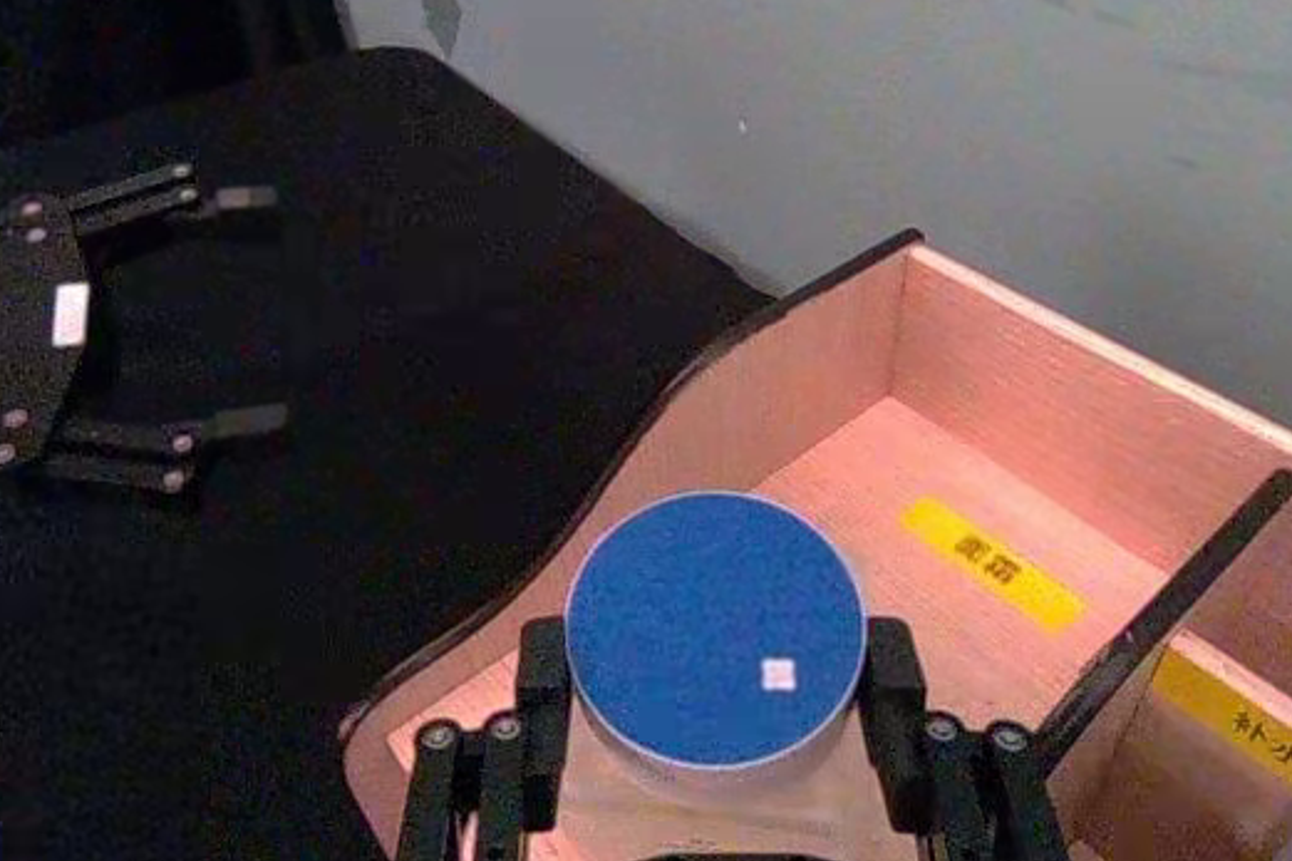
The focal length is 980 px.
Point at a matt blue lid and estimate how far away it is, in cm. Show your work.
Position in the image: (715, 629)
Edges: (566, 631), (866, 631)
Span in the image = 866 - 566 = 300 px
Real span ≈ 4.5 cm
Depth = focal length * real span / span in the image = 980 * 4.5 / 300 = 14.7 cm
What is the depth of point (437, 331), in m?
0.474
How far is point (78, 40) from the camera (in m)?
0.760
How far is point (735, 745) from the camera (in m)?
0.139
